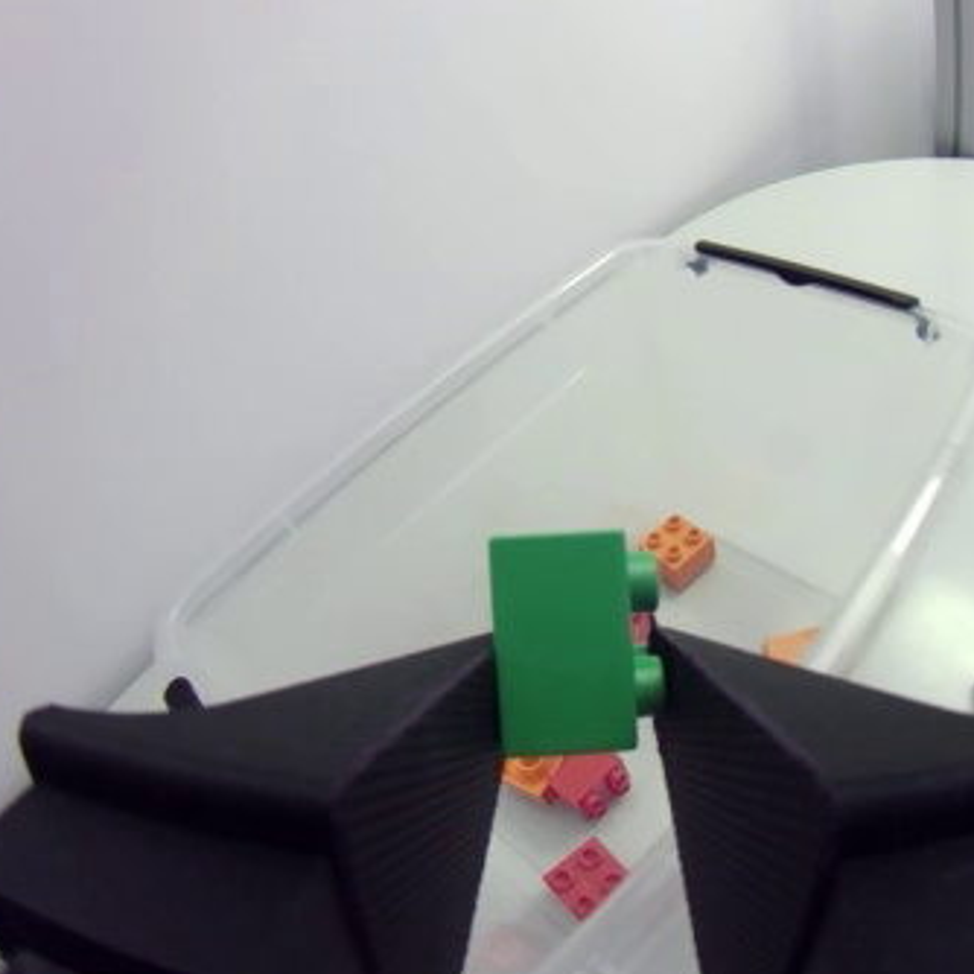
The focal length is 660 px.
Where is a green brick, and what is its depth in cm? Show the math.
Position in the image: (581, 678)
Endpoints: (493, 646), (627, 640)
Size in the image = sqrt((627 - 493)^2 + (646 - 640)^2) = 134 px
Physical size ≈ 1.9 cm
Depth = focal length * physical size / size in the image = 660 * 1.9 / 134 = 9.4 cm
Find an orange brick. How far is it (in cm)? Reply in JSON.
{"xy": [678, 540], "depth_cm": 37.1}
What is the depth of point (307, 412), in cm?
47.1
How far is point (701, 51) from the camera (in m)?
0.63
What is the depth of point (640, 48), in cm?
56.8
